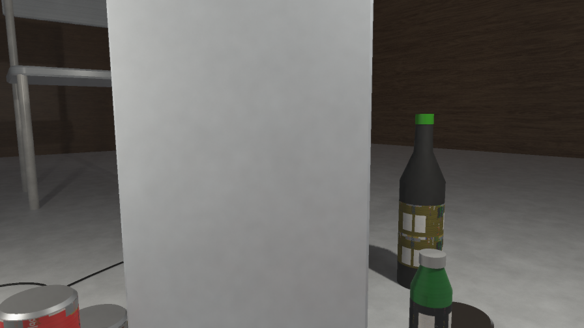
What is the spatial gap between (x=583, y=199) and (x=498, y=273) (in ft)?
2.872

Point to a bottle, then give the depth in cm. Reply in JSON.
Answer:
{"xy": [420, 203], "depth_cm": 64.1}

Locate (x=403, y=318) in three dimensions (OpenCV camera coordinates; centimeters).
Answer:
(16.5, 23.0, 57.3)

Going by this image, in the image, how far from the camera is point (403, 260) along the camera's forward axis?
26.47 inches

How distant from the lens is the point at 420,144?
0.652 metres

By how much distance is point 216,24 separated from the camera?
0.402 meters

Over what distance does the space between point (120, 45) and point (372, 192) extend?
120.4 cm

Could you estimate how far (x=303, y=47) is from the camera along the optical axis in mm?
404

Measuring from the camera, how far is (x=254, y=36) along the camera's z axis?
403mm

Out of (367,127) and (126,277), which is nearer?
(367,127)

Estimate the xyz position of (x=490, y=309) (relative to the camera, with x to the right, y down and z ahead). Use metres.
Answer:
(0.307, 0.225, 0.597)

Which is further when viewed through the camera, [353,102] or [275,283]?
[275,283]

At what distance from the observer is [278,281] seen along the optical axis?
17.21 inches

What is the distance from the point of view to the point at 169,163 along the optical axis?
1.386 feet

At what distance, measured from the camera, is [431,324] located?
0.440 m

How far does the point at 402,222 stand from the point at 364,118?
318 millimetres

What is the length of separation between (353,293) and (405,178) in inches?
11.06

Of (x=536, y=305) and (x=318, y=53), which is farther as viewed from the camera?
(x=536, y=305)
